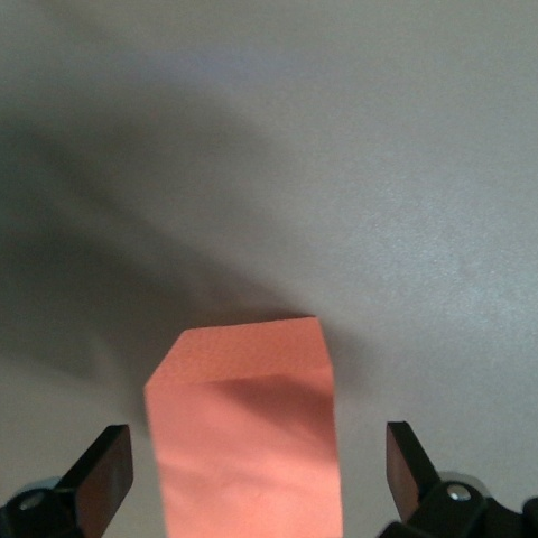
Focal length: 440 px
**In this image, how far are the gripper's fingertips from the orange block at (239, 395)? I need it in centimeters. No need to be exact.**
4 centimeters

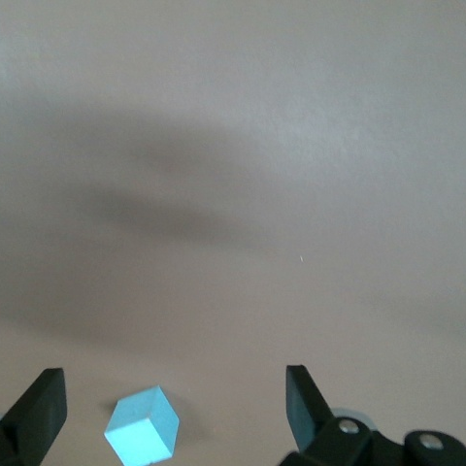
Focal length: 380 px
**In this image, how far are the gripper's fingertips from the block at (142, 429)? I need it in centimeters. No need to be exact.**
33 centimeters

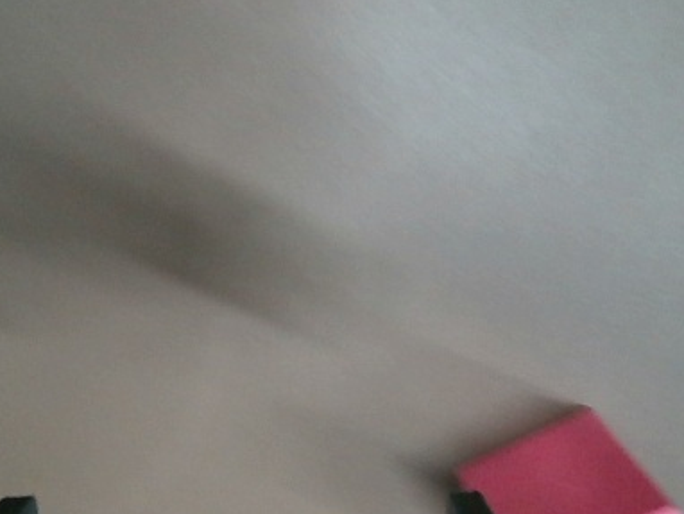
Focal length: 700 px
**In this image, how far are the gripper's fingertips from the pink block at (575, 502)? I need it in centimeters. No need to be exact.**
14 centimeters

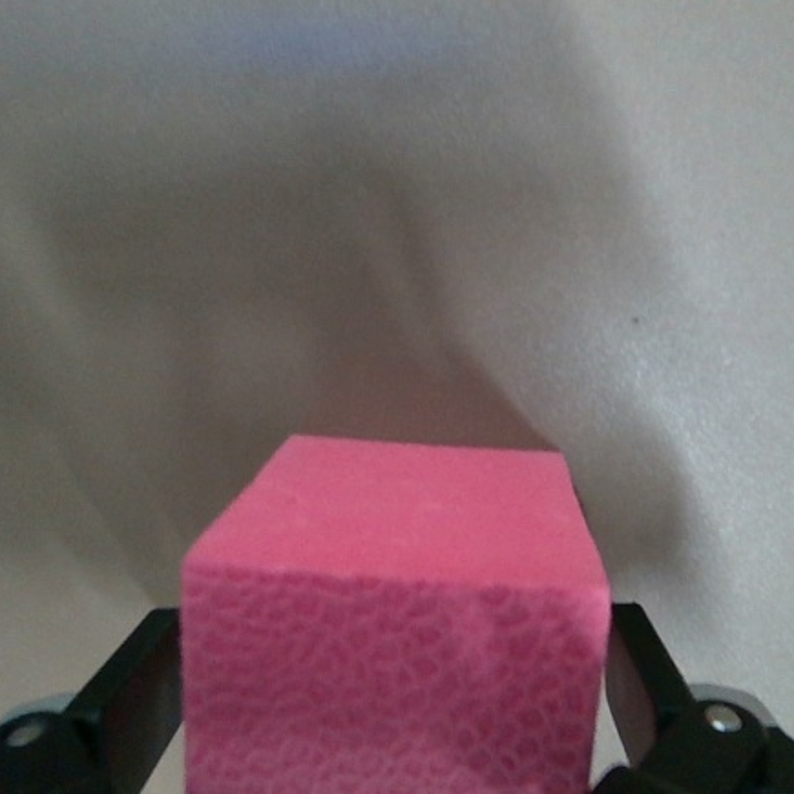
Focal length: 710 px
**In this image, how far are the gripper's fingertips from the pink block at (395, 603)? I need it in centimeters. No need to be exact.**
8 centimeters

